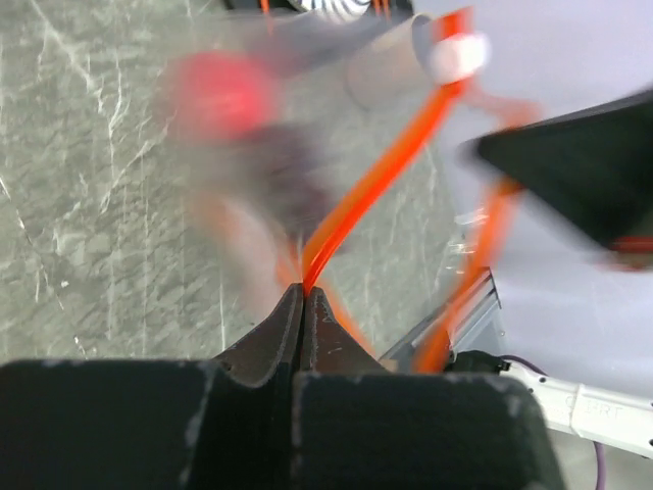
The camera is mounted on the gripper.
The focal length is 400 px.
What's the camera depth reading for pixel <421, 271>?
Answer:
0.640 m
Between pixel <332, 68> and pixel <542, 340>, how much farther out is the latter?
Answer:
0.227 m
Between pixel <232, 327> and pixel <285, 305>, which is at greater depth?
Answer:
pixel <232, 327>
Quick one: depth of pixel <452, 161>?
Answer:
0.709 m
